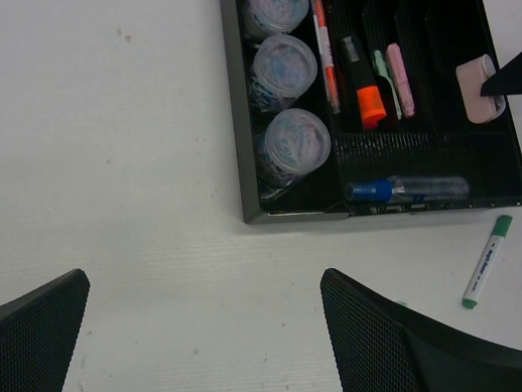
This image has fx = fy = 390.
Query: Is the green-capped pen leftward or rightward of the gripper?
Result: Right
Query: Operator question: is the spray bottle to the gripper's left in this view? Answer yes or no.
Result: No
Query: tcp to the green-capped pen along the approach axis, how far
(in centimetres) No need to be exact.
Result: 18 centimeters
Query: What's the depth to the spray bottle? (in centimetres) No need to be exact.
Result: 39 centimeters
